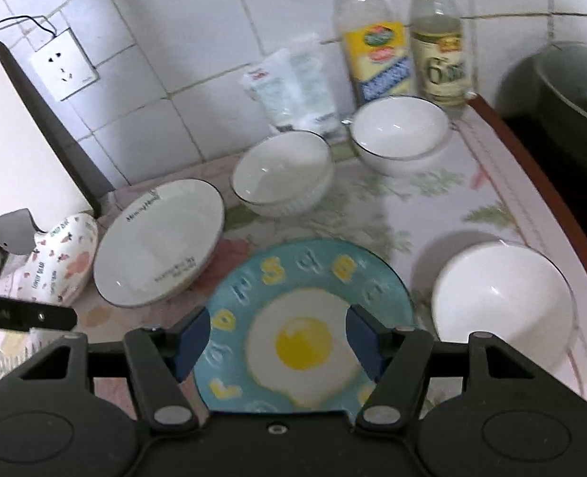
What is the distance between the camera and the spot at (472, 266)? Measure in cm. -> 26.2 centimetres
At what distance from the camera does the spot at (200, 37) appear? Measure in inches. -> 15.7 inches
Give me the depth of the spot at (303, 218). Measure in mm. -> 417 millimetres
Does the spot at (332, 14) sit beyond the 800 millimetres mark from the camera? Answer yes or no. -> no
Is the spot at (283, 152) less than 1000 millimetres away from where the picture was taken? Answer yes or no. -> yes
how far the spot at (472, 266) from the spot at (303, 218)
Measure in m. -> 0.211 metres
